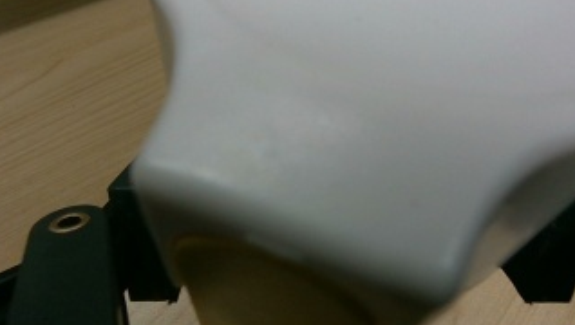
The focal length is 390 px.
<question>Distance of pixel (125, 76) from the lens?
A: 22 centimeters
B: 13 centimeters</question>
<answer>A</answer>
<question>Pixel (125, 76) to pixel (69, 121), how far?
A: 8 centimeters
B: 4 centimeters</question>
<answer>B</answer>
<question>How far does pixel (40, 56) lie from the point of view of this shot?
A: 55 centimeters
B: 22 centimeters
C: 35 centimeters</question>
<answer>B</answer>
